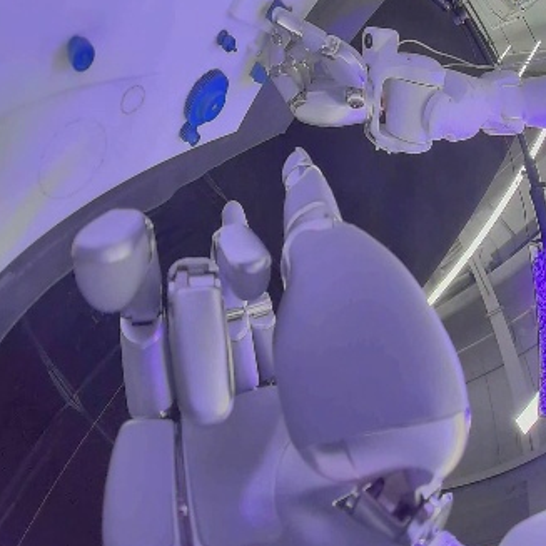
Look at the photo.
Looking at this photo, is pixel (237, 129) or the disc at (206, 101) farther from where the picture was taken? pixel (237, 129)
Along the viewing direction, how far away is pixel (373, 177) in m? Roughly is fine. Just the number. 0.97
Is the distance from the camera to pixel (419, 257) greater than the distance to pixel (139, 55)? Yep.
Work out how far pixel (468, 363) is from the camera's viewpoint. In m, please. Roughly is fine. Just the number. 1.93
